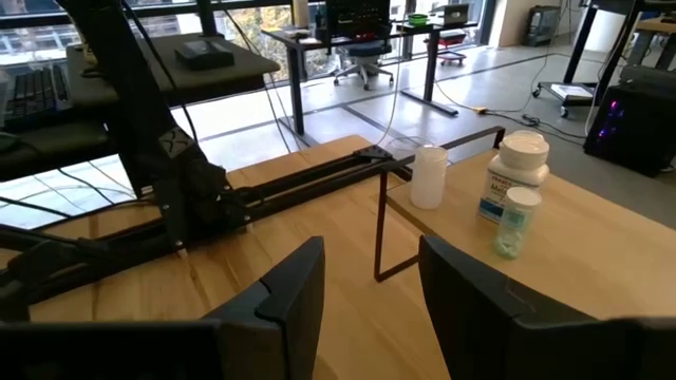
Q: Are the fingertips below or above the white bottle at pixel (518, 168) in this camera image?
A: below
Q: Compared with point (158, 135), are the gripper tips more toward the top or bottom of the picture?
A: bottom
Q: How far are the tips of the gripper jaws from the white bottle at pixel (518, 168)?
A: 0.247 meters
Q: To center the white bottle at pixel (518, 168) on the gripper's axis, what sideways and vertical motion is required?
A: right 0.144 meters, down 0.033 meters
